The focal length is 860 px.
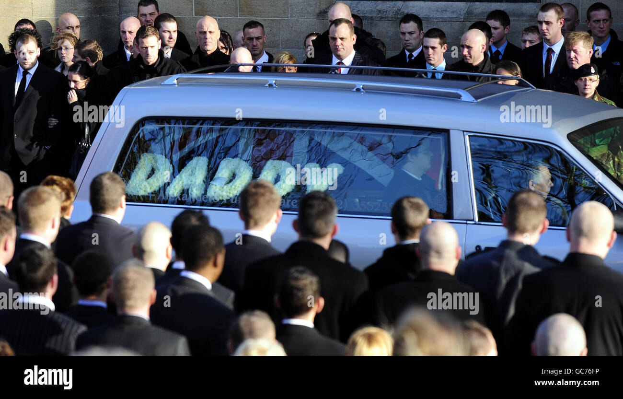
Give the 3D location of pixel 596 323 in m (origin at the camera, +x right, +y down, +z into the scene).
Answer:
(1.35, 0.59, 4.07)

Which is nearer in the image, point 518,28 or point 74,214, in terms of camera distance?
point 74,214

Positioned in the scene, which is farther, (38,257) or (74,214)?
(74,214)

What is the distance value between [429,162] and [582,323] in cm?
177

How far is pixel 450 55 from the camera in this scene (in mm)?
13320

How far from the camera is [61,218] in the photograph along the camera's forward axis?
5766 mm

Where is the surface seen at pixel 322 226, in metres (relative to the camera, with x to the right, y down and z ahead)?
(0.06, 0.14, 4.65)

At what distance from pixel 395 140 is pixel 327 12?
345 inches

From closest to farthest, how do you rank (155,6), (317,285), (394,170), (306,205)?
(317,285) → (306,205) → (394,170) → (155,6)

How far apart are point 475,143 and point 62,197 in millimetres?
2763

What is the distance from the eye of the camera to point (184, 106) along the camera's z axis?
602 cm

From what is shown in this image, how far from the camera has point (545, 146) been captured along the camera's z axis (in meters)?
5.45

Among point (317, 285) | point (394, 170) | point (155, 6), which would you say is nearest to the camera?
point (317, 285)

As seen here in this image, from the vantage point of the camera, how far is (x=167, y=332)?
12.6ft

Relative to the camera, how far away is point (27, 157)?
9.27 m

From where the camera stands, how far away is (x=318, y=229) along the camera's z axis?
4.65m

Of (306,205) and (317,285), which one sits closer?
(317,285)

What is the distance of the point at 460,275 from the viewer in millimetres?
4750

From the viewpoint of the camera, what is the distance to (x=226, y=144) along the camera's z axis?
591 cm

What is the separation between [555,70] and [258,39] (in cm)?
377

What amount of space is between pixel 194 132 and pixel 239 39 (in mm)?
6117

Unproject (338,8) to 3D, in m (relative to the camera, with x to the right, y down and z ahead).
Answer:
(0.33, -2.35, 10.53)
